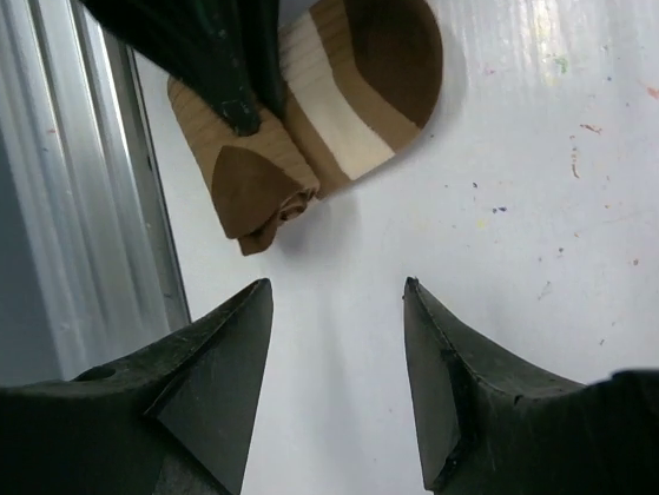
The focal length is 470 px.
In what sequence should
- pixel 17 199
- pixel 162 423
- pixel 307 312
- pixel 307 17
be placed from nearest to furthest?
pixel 162 423
pixel 307 17
pixel 307 312
pixel 17 199

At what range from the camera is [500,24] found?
0.199 metres

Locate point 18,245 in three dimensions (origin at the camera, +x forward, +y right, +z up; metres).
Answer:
(0.306, -0.200, 0.001)

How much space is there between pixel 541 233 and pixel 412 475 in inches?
5.79

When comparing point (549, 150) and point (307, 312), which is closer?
point (549, 150)

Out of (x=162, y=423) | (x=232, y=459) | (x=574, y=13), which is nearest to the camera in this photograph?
(x=162, y=423)

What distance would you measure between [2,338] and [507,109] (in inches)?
13.72

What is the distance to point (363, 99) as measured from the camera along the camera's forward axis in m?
0.214

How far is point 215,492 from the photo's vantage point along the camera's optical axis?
9.5cm

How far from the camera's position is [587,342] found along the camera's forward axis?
0.211 metres

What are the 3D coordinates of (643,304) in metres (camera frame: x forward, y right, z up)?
(0.201, 0.141, -0.026)

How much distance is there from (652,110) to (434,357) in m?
0.171

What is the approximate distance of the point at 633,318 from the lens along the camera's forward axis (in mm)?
203

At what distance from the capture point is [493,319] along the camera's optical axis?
224 millimetres

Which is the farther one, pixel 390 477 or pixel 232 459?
pixel 390 477

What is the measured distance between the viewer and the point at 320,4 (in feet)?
0.684

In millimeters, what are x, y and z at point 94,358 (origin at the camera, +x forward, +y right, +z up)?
(302, -149, -71)

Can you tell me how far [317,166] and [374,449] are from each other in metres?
0.157

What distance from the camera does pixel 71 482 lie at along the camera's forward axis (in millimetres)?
54

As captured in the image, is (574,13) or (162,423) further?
(574,13)

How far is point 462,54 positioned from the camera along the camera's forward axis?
0.677 feet

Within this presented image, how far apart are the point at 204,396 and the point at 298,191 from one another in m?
0.124
